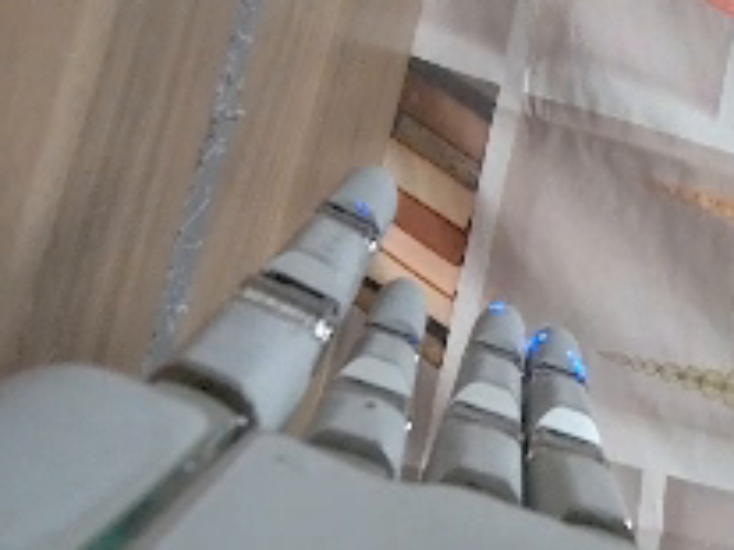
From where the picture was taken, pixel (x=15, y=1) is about 7.0 inches away.
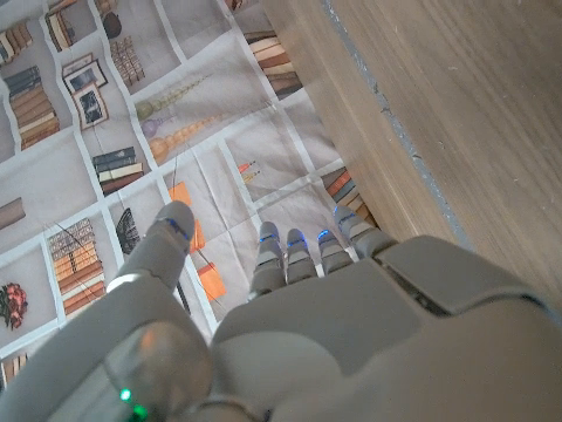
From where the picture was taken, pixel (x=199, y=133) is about 23.6 inches away.
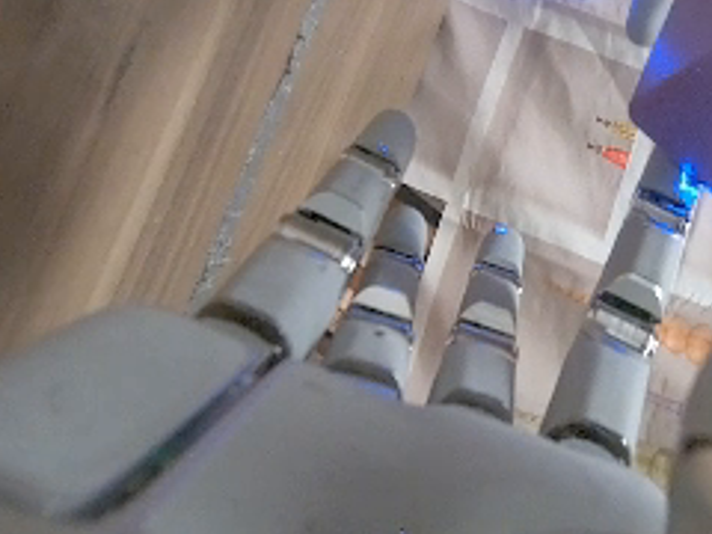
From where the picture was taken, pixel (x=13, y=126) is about 8.7 inches away.
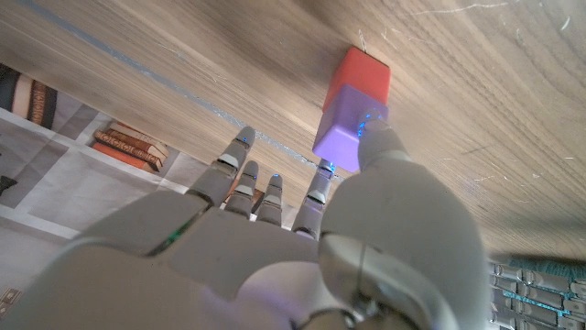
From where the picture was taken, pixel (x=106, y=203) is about 17.0 inches away.
